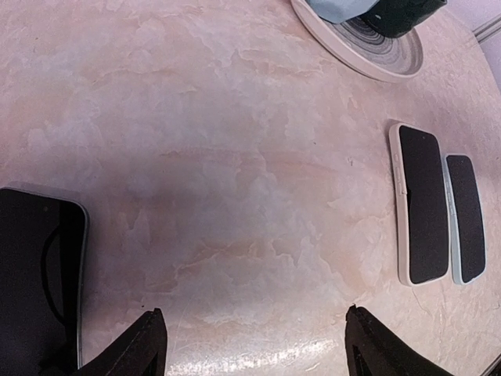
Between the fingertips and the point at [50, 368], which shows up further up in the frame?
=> the fingertips
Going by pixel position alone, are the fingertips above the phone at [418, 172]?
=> no
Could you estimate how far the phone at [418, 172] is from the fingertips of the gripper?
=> 212 millimetres
